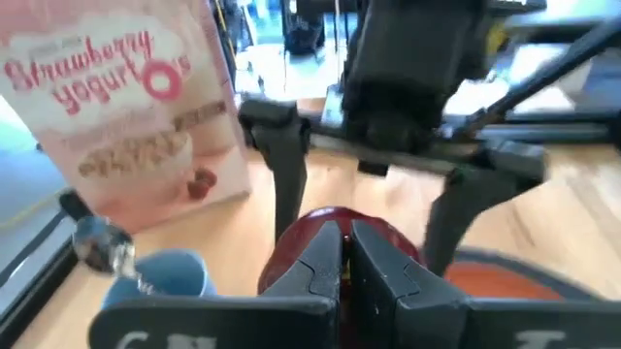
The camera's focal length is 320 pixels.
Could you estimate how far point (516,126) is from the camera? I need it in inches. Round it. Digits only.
19

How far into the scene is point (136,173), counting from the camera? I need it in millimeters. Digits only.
372

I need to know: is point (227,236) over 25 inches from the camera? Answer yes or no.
No.

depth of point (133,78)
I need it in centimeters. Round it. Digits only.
31

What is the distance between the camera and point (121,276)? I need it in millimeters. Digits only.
246

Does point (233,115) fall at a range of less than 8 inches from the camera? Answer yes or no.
No.

